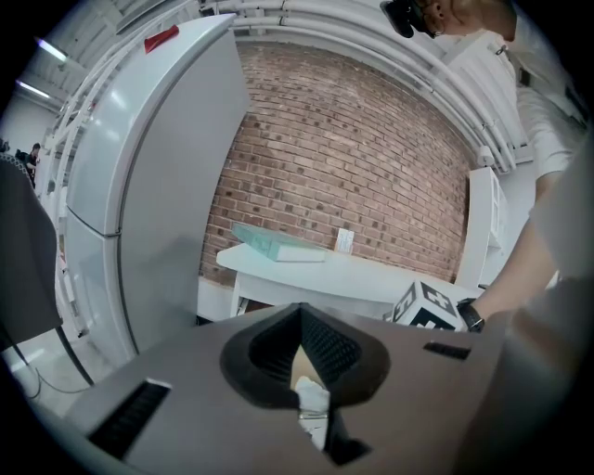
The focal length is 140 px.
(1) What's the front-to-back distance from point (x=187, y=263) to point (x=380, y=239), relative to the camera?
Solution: Roughly 0.285 m
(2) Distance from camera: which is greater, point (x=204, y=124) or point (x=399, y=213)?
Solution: Point (x=399, y=213)
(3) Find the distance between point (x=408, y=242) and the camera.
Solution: Roughly 0.872 m
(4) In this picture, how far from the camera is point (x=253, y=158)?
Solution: Roughly 0.738 m
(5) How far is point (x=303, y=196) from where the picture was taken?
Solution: Roughly 0.784 m
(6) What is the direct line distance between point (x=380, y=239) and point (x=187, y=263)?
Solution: Roughly 1.123 m
